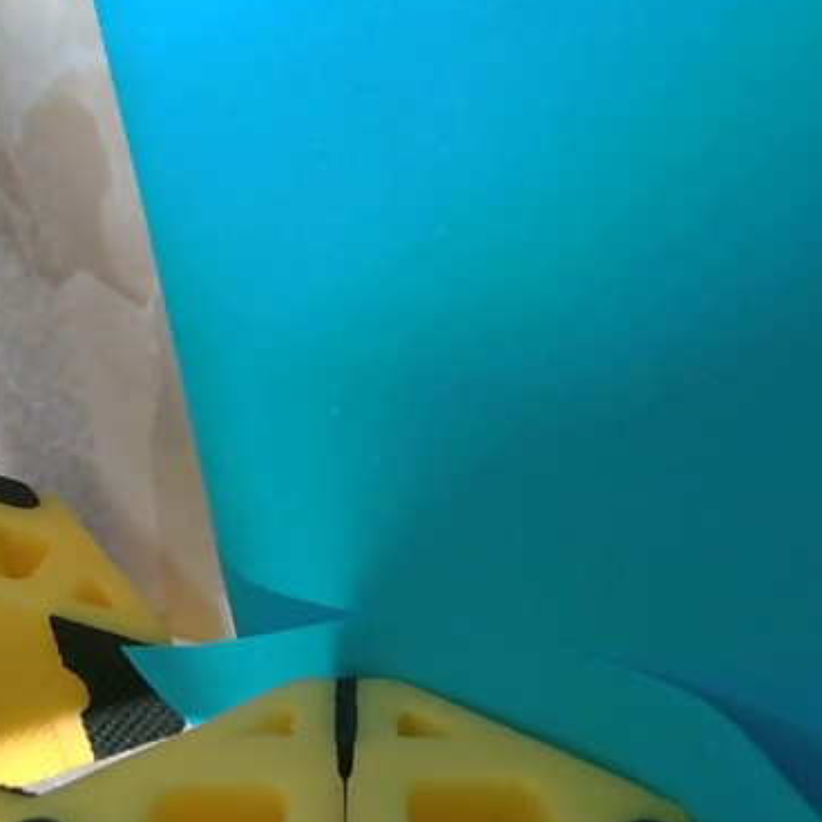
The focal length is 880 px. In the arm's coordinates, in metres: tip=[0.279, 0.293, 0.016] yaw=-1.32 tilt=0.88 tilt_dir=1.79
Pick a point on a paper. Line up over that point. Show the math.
Paper: at (590, 253)
Going straight down, the gripper lands at: (378, 707)
Gap right in the picture ≈ 0.020 m
Gap up in the picture ≈ 0.056 m
Picture right, in the arm's axes = (cos(yaw), sin(yaw)) = (cos(-1.32), sin(-1.32)) = (0.248, -0.969)
Picture up, in the arm's axes = (-sin(yaw), cos(yaw)) = (0.969, 0.248)
Move = gap right × picture right + gap up × picture up = 0.020 × (0.248, -0.969) + 0.056 × (0.969, 0.248) = (0.059, -0.005) m
New position = tip + move = (0.279, 0.293) + (0.059, -0.005) = (0.338, 0.288) m
Length of the move = √(0.059² + (-0.005)²) = 0.059 m
Already lined up (within 0.02 m)? 0.059 ≥ 0.02, so no
